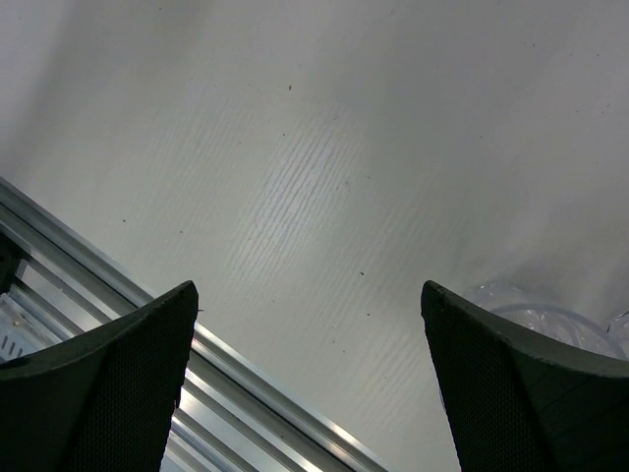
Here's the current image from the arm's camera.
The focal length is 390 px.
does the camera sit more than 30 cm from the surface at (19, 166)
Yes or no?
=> Yes.
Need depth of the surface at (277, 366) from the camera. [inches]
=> That's 12.3 in.
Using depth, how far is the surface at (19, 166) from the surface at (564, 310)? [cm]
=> Approximately 47.8 cm.
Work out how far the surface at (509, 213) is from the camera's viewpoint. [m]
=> It's about 0.252 m away.
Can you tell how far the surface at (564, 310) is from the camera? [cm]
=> Roughly 24.9 cm from the viewpoint.
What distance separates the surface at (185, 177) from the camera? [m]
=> That's 0.317 m.
